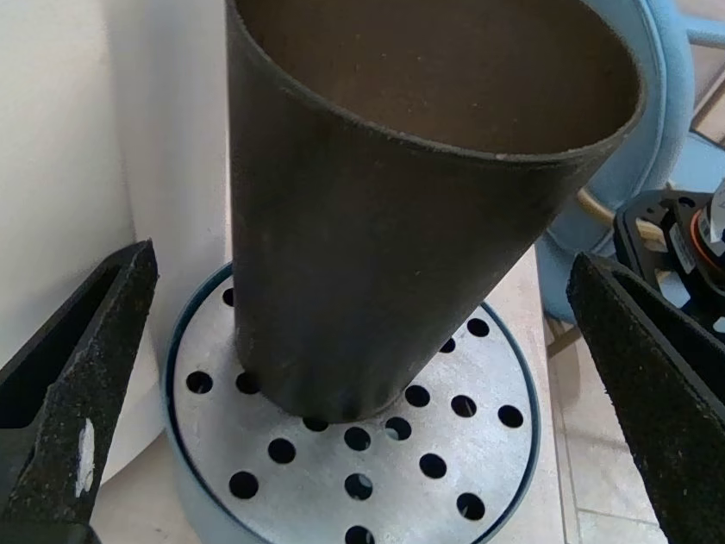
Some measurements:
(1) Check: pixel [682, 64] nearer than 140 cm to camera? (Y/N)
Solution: Y.
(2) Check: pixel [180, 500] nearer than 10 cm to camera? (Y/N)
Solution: N.
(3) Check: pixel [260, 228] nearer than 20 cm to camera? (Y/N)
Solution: Y.
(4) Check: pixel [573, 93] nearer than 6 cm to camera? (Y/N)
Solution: N.
